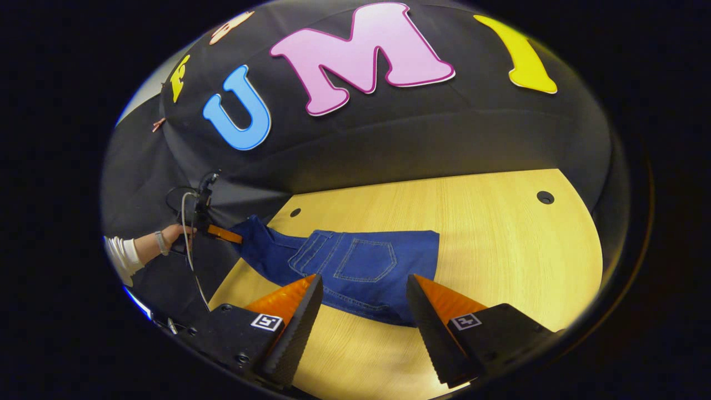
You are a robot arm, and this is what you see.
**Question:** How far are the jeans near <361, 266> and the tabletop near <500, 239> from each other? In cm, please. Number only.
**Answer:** 30.0

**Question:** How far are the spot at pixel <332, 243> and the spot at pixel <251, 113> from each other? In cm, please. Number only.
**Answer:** 51.9

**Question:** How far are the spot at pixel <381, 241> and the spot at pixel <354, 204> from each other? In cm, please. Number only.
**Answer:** 21.9

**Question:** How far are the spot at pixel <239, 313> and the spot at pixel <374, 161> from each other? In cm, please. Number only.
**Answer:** 50.0

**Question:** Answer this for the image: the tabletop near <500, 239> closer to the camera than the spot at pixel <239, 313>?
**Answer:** No.

